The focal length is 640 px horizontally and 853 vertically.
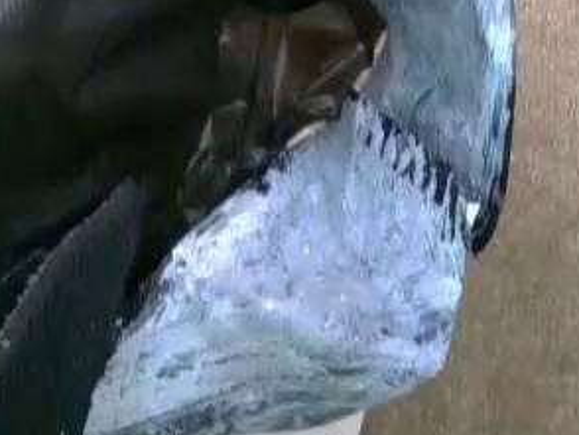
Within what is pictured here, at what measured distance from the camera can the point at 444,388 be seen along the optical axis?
33.2 cm

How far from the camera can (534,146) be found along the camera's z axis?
1.208 feet

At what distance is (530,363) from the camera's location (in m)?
0.32

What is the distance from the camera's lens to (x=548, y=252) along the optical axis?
34.0 centimetres

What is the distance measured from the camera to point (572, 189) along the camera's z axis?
13.70 inches

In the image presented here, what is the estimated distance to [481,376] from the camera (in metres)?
0.33

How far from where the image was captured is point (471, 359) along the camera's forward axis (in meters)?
0.33
